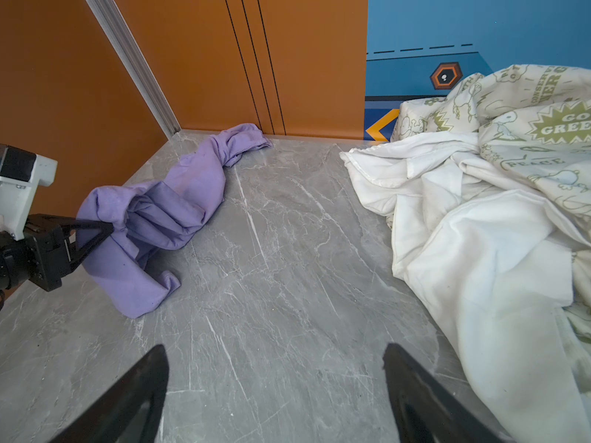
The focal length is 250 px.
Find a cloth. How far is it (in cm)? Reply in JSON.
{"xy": [516, 245], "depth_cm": 25.0}
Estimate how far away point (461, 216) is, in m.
0.284
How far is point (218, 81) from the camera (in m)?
0.640
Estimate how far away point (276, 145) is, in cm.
61.0
